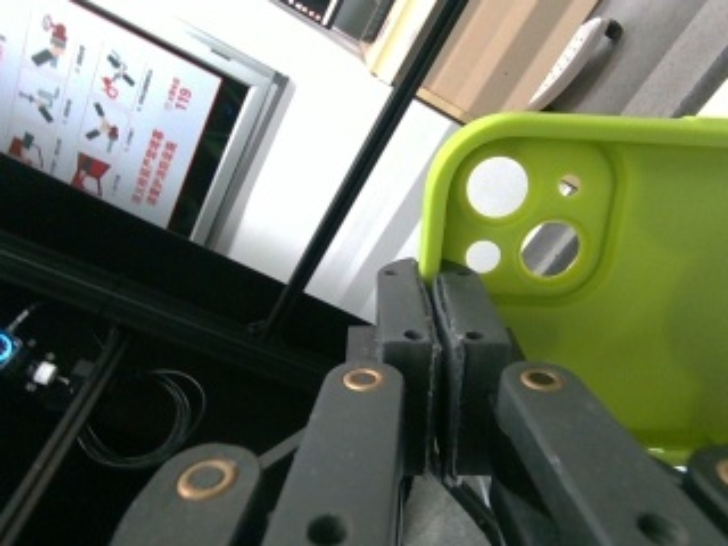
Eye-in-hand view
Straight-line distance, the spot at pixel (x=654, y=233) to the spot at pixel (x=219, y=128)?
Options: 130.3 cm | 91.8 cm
130.3 cm
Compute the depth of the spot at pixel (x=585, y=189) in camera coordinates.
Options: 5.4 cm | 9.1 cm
9.1 cm
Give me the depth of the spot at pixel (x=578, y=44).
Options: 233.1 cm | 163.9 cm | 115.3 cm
163.9 cm
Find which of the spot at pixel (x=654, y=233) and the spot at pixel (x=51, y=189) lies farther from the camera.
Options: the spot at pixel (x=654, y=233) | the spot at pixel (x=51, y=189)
the spot at pixel (x=51, y=189)
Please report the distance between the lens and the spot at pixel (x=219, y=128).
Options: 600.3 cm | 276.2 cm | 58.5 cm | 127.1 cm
127.1 cm
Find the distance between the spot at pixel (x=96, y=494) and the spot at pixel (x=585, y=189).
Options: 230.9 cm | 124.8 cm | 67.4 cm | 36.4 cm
124.8 cm
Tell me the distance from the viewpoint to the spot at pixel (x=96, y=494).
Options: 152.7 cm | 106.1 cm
106.1 cm
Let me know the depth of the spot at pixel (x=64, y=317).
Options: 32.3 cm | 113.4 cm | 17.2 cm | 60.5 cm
113.4 cm
